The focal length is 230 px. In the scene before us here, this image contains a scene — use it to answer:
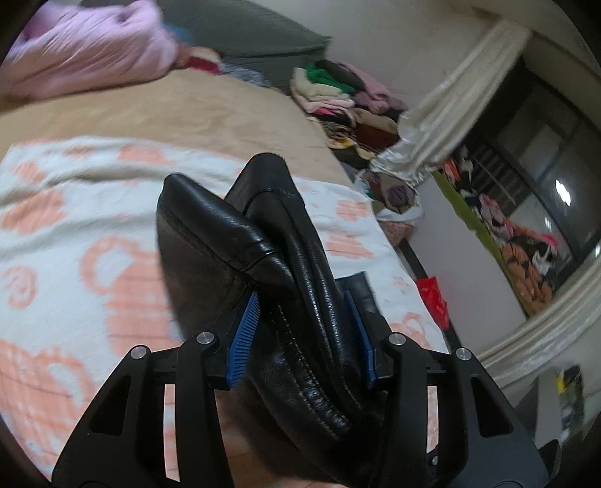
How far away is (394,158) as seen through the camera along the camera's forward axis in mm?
1637

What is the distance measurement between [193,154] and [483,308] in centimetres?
182.5

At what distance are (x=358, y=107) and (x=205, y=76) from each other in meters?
1.06

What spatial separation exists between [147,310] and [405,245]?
1918 mm

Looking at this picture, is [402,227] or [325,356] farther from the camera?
[402,227]

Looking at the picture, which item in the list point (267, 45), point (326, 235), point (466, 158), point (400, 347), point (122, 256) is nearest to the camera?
point (400, 347)

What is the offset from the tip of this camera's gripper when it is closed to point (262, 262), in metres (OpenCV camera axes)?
(-0.017, -0.024, -0.027)

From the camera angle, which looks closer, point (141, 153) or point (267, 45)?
point (141, 153)

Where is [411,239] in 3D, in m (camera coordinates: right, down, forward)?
(0.918, -0.001, 1.781)

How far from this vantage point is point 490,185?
5.557ft

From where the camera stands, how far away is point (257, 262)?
10.5cm

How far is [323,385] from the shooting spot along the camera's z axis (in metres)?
0.08

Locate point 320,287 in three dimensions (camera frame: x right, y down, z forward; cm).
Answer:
(0.8, 1.9, 9.3)

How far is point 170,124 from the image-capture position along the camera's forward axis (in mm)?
499

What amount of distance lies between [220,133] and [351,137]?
115.3 centimetres

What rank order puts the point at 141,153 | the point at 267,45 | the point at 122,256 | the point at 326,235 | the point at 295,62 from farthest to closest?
the point at 295,62 > the point at 267,45 > the point at 326,235 > the point at 141,153 > the point at 122,256

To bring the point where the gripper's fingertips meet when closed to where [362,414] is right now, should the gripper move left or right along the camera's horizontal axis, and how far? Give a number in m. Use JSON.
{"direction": "right", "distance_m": 0.022}

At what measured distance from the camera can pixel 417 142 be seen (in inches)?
60.12

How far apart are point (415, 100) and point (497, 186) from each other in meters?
1.18

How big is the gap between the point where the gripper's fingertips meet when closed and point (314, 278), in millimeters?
40

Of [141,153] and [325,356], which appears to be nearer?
[325,356]

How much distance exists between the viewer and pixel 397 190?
1510 millimetres

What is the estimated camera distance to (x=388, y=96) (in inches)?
54.28

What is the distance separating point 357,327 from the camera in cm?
8.2

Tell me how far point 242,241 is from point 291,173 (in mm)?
576

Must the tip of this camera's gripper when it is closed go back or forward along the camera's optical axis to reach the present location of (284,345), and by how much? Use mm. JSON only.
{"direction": "back", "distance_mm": 38}

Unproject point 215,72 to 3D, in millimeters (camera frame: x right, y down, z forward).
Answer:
(-528, -1033, 1080)
